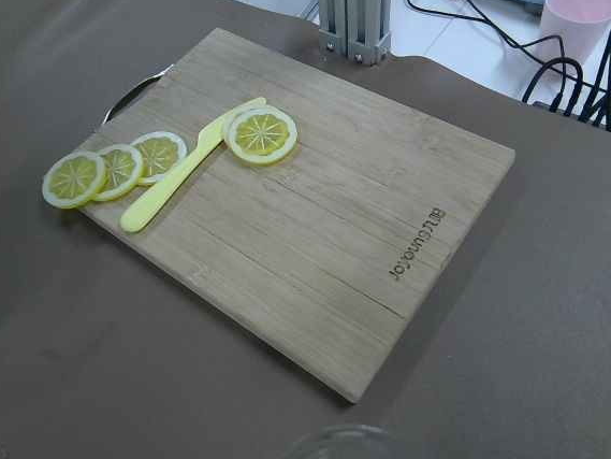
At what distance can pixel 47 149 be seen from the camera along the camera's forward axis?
477 mm

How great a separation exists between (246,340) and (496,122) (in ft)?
0.936

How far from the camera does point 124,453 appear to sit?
321 mm

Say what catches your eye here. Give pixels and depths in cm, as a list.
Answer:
- word [415, 245]: 36.3 cm

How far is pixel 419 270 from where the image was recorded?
1.155ft

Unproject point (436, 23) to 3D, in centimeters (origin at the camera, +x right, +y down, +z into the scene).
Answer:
(17.8, -28.1, 68.0)

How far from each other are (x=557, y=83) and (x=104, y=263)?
532 millimetres

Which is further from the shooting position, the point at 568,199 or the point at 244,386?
the point at 568,199

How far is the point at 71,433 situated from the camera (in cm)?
33.1

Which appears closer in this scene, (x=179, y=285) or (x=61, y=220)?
(x=179, y=285)

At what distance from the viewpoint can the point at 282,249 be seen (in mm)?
372

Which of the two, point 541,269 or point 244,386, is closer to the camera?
point 244,386

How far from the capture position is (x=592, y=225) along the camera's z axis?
377mm

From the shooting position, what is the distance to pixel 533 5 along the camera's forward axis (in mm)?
658

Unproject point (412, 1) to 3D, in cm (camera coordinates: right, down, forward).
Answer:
(15.3, -32.5, 71.1)

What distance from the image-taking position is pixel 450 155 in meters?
0.405

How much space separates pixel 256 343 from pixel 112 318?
4.47 inches

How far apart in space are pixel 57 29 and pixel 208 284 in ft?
1.355
